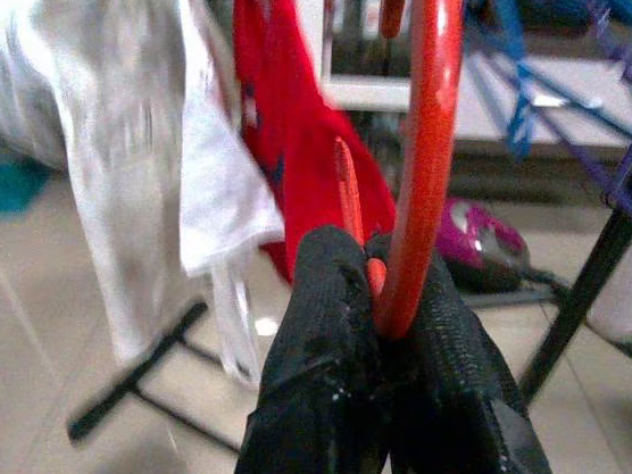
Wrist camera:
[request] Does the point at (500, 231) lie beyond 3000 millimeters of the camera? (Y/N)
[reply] N.
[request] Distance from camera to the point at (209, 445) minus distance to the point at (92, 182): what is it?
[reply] 438 millimeters.
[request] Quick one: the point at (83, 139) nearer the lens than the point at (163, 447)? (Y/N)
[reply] Y.
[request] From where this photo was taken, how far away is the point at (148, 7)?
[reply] 529 millimeters.
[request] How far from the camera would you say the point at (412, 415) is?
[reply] 60 millimeters.
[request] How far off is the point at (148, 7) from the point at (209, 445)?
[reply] 707 millimeters.
